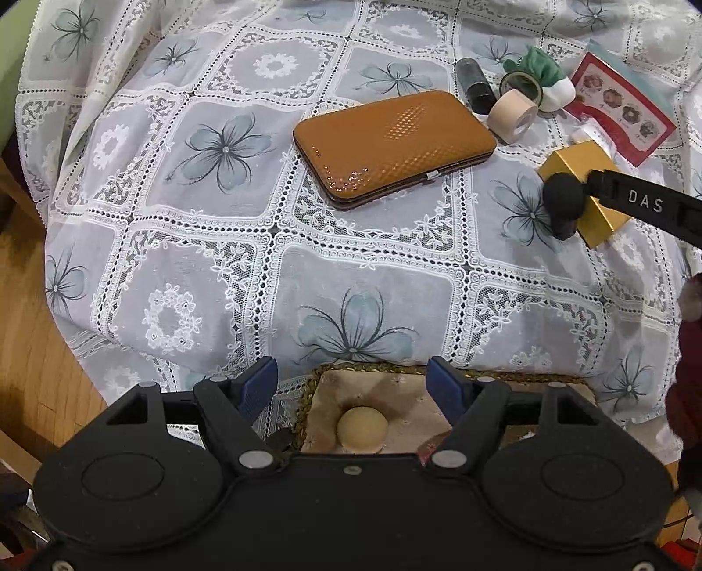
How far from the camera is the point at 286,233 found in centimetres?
19.7

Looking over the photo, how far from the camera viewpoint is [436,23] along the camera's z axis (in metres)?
0.32

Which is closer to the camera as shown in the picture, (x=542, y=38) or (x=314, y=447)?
(x=314, y=447)

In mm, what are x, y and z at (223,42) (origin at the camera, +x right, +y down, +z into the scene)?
(-147, -272, 267)

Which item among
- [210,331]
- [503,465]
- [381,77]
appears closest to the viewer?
[503,465]

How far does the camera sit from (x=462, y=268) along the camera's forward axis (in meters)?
0.20

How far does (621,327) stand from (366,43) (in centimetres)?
37.9

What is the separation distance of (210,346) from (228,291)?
3.7cm

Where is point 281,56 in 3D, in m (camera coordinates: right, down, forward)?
(-0.076, -0.239, 0.271)

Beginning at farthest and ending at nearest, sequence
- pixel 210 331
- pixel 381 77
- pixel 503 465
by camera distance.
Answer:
pixel 381 77 > pixel 210 331 > pixel 503 465

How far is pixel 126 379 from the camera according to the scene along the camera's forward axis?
0.27 meters

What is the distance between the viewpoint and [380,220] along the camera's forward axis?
212mm

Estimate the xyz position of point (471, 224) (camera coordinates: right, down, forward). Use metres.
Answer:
(0.082, -0.044, 0.218)

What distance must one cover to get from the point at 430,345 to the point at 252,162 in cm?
17.7

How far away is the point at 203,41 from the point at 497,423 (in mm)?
423

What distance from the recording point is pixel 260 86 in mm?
252

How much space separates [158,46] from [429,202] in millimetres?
375

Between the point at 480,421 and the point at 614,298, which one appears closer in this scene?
the point at 480,421

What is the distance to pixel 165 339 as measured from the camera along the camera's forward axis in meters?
0.18

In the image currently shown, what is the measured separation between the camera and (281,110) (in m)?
0.24

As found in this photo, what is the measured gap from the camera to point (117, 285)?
0.19 m

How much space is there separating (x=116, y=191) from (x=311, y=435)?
0.23 metres
